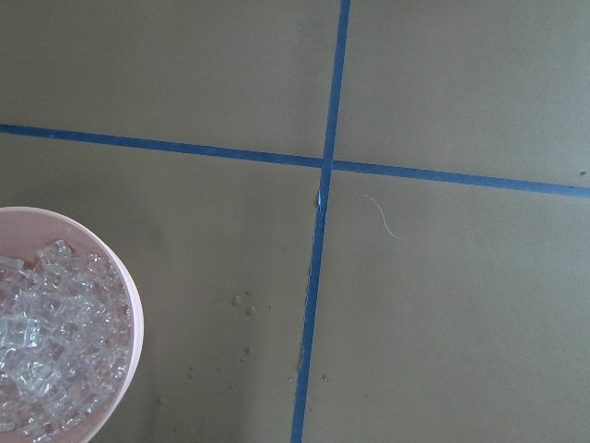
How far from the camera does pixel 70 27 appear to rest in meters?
0.468

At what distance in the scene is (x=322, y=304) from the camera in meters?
0.416

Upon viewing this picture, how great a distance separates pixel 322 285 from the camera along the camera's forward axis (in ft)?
1.375

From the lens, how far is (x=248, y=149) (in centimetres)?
44.3

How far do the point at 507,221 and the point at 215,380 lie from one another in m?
0.327

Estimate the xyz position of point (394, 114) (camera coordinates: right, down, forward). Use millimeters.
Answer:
(103, -110, 448)

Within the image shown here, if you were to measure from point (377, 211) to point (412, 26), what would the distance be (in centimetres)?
21.0

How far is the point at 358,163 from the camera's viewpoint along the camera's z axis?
1.442 feet

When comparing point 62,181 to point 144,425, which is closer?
point 144,425

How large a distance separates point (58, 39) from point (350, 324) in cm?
43.6

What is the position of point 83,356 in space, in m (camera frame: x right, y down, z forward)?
(-0.181, 0.116, 0.362)

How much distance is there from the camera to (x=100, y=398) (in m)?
0.361

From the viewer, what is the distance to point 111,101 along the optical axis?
0.453 m

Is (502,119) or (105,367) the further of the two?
(502,119)

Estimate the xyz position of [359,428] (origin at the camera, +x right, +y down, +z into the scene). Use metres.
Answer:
(0.059, 0.194, 0.397)

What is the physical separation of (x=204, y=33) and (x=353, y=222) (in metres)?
0.262

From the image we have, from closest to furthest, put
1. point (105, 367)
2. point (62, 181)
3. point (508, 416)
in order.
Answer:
1. point (105, 367)
2. point (508, 416)
3. point (62, 181)

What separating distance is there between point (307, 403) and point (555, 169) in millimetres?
342

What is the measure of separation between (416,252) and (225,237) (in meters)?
0.191

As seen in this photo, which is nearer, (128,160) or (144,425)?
(144,425)

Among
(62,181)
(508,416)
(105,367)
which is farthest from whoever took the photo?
(62,181)

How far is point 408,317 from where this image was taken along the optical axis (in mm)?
414

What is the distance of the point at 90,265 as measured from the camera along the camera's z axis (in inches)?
15.27
